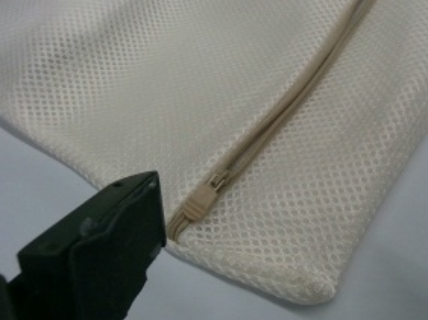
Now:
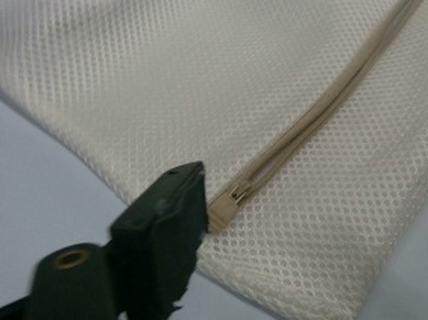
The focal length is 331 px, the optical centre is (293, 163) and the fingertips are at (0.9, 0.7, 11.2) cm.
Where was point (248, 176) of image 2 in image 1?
[226, 165]
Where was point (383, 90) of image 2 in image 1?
[354, 68]
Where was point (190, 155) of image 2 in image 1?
[173, 154]
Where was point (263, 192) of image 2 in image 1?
[242, 178]
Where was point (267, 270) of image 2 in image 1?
[249, 250]
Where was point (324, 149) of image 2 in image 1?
[299, 131]
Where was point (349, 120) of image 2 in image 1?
[323, 101]
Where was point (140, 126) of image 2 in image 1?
[128, 136]
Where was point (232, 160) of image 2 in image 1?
[210, 152]
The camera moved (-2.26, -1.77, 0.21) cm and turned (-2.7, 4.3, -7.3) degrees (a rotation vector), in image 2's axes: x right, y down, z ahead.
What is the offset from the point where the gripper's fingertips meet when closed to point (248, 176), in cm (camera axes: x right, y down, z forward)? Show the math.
Match in image 1: (226, 165)
Lens distortion: small
Without the rotation = (226, 165) rotated by (2.7, -4.3, 7.3) degrees = (201, 139)
Shift in x = 201 - 248 = -47 px
Pixels from centre = 201 - 293 = -92 px
Depth = (focal length · move right - pixels from centre · move ahead) / shift = (331 · (-2.26) - (-92) · 0.21) / (-47) = (-748.06 - (-19.32)) / (-47) = -728.74 / (-47) = 15.5 cm
Right of the camera = (x - centre x) · depth / focal length = (248 - 293) · 15.5 / 331 = -2.1 cm
Down from the camera = (y - centre y) · depth / focal length = (176 - 163) · 15.5 / 331 = 0.6 cm
Offset = (right, down, depth) - fingertips = (-2.1, 0.6, 15.5) - (0.9, 0.7, 11.2) = (-3.0, -0.1, 4.3) cm
Is that point where the fingertips would close? no
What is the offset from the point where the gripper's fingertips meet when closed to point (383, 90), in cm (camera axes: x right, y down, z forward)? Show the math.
Match in image 1: (354, 68)
Lens distortion: small
Without the rotation = (354, 68) rotated by (2.7, -4.3, 7.3) degrees = (342, 59)
Shift in x = 342 - 383 = -41 px
Pixels from centre = 342 - 293 = 49 px
Depth = (focal length · move right - pixels from centre · move ahead) / shift = (331 · (-2.26) - 49 · 0.21) / (-41) = (-748.06 - 10.29) / (-41) = -758.35 / (-41) = 18.5 cm
Right of the camera = (x - centre x) · depth / focal length = (383 - 293) · 18.5 / 331 = 5.0 cm
Down from the camera = (y - centre y) · depth / focal length = (90 - 163) · 18.5 / 331 = -4.1 cm
Offset = (right, down, depth) - fingertips = (5.0, -4.1, 18.5) - (0.9, 0.7, 11.2) = (4.1, -4.8, 7.3) cm
Is that point where the fingertips would close? no
